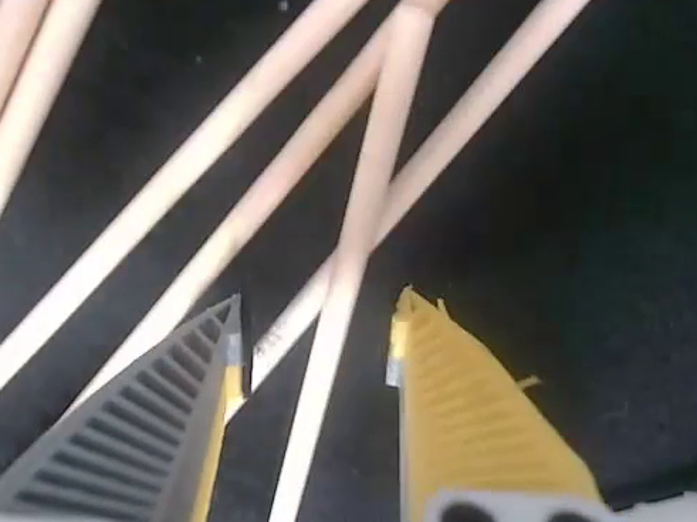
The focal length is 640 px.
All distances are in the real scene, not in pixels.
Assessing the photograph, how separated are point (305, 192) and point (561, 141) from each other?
5.2 cm

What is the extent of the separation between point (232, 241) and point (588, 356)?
91 mm

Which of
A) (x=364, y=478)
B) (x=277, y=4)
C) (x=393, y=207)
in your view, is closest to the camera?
(x=277, y=4)

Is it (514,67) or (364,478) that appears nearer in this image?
(514,67)

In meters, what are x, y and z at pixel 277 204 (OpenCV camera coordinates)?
(-0.015, -0.011, 0.131)

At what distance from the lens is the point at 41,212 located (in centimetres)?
12.8

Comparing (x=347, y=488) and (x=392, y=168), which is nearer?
(x=392, y=168)

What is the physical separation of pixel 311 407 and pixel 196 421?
0.208 feet

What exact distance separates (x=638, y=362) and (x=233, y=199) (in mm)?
107

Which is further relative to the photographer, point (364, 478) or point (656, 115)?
point (364, 478)

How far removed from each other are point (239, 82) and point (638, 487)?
0.157m

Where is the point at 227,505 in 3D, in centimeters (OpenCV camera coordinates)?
(-3.3, 6.7, 18.1)

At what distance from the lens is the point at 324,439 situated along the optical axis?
0.169 m

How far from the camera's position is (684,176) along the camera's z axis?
136mm

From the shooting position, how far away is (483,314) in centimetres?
15.2

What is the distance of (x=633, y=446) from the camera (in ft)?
0.593

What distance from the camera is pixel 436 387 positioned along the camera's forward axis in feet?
0.355

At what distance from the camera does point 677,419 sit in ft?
0.578

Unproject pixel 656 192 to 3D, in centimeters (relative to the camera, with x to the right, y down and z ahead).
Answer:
(6.4, -1.4, 13.8)

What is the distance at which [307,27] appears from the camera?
0.112 metres

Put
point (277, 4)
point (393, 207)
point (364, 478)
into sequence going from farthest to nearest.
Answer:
point (364, 478), point (393, 207), point (277, 4)

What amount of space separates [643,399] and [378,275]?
0.263ft

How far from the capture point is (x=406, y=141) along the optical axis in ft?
0.414
